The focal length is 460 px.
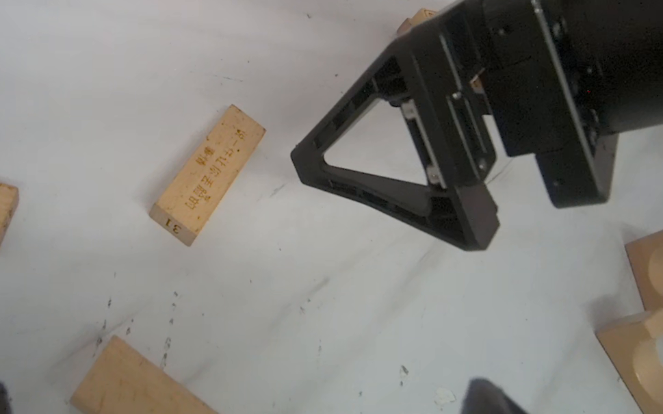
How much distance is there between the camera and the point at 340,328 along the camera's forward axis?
0.24 m

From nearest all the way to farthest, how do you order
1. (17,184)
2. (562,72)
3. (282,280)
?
(562,72) < (17,184) < (282,280)

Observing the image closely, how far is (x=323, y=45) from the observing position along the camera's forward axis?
1.086 feet

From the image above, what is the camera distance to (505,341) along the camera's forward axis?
30.0 centimetres

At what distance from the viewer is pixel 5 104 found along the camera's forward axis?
0.20 m

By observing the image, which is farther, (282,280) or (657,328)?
(657,328)

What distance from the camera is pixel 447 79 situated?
0.14m

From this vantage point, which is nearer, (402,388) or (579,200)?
(579,200)

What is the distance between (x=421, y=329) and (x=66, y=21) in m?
0.25

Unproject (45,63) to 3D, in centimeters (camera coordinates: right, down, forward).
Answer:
(-15.1, -7.1, 21.4)

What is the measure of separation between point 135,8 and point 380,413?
249mm

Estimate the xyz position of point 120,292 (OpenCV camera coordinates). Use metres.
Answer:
(-0.093, 0.035, 0.194)

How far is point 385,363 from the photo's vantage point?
0.824 feet

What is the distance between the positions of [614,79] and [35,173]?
224mm

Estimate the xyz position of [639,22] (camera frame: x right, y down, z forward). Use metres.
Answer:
(0.086, -0.051, 0.148)

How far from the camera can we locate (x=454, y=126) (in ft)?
0.47

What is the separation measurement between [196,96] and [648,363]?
31.2 centimetres

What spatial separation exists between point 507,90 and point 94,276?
0.565 feet

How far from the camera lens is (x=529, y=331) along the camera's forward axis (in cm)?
31.3

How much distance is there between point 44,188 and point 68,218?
0.02 m

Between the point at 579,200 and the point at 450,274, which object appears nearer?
the point at 579,200

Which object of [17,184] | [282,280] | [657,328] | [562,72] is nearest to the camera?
[562,72]

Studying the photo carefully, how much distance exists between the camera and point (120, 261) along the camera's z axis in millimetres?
199
